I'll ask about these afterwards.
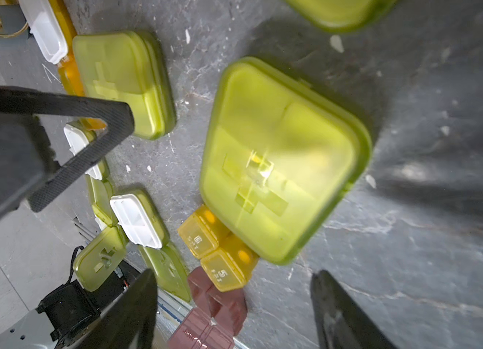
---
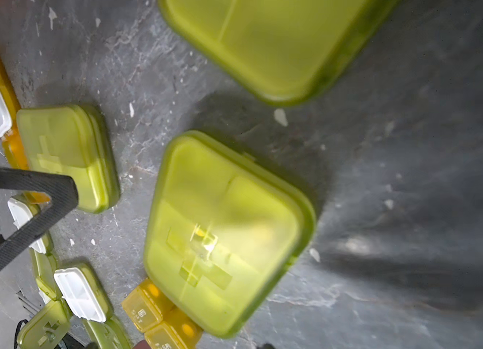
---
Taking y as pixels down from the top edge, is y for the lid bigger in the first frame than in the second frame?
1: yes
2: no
2
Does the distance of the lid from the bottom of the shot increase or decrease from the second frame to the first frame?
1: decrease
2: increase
2
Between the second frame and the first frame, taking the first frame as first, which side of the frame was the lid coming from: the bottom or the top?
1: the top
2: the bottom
1
